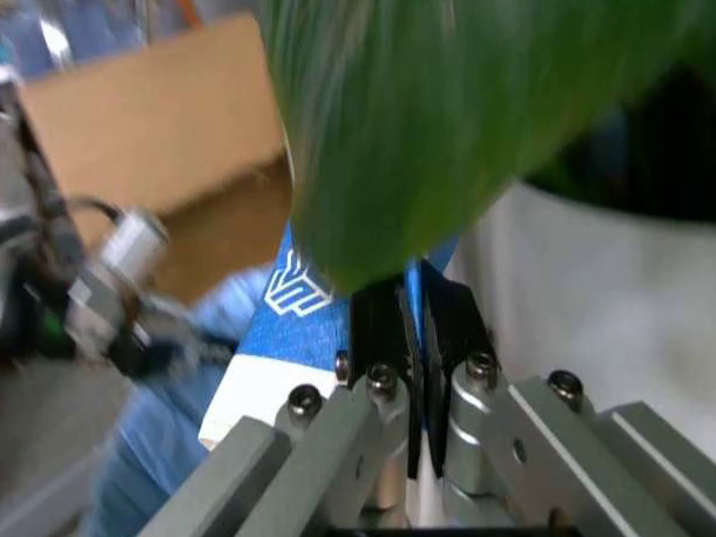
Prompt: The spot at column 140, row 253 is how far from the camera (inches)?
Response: Looks like 12.3 inches.

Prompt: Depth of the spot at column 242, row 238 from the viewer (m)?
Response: It's 0.698 metres away.

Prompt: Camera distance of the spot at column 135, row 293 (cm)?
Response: Maybe 31.3 centimetres.

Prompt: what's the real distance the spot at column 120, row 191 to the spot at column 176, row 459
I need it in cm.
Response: Estimated: 33.9 centimetres.

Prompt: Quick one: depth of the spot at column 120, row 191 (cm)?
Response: The camera is 52.0 centimetres from the spot at column 120, row 191.

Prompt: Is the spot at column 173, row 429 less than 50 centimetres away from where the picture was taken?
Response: yes

